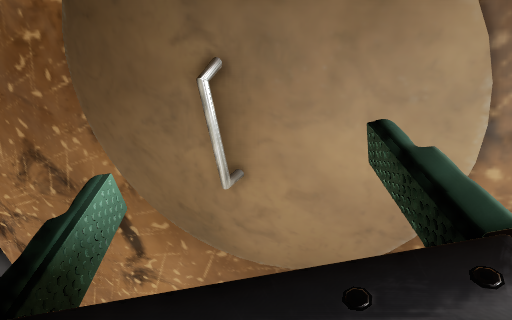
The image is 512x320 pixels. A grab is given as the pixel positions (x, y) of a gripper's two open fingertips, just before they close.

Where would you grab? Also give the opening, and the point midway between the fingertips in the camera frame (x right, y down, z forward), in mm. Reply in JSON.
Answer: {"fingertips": [[205, 125], [248, 121]], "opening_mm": 37, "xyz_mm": [-21, -26, 248]}

